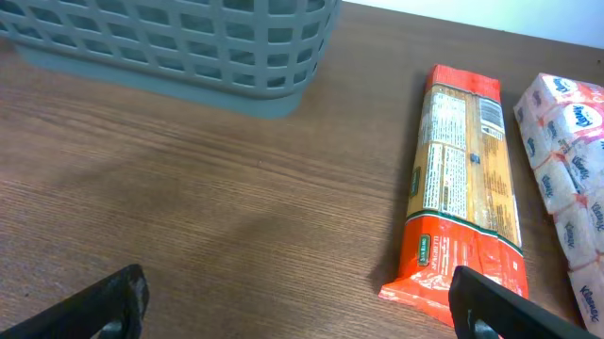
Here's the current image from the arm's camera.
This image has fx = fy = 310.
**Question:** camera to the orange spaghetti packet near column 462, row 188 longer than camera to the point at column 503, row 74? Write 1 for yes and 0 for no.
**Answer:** 0

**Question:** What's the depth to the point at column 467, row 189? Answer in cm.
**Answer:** Maybe 24.2 cm.

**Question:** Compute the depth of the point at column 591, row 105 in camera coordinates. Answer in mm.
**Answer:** 284 mm.

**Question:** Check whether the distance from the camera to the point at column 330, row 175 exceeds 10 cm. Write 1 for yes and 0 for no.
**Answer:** 1

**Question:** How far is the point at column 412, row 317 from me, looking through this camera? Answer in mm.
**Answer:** Close to 206 mm.

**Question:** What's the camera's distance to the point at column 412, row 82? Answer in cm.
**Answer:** I'd estimate 39.2 cm.

